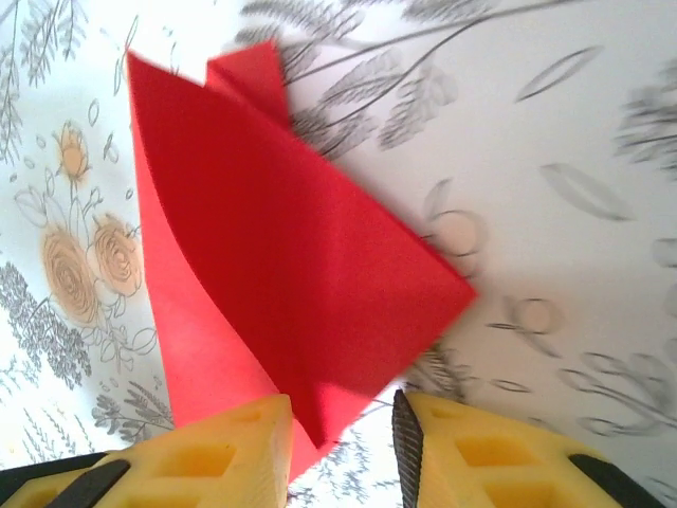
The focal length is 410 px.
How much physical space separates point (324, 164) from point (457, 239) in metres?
0.030

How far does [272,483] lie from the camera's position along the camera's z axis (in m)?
0.068

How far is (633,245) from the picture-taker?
0.207 feet

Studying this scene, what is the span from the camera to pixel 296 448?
4.36 inches

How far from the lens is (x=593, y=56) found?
6.0 cm

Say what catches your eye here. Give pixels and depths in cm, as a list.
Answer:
- paper plane (286, 233): 8.9 cm

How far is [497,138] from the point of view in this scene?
0.069 metres

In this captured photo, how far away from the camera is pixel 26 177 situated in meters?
0.164

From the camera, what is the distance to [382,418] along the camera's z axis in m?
0.099

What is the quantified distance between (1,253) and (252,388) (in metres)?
0.168

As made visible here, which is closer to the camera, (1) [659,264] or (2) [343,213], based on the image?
(1) [659,264]

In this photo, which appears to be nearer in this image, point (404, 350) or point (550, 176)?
point (550, 176)

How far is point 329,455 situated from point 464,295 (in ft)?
0.212

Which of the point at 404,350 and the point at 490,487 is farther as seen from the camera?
the point at 404,350

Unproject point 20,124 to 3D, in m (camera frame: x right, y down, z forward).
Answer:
(-0.122, -0.049, 0.155)

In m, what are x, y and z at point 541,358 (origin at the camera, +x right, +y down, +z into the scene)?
(0.037, 0.019, 0.075)

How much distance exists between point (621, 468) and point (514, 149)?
0.060 meters

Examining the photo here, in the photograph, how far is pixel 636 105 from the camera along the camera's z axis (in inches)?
2.30
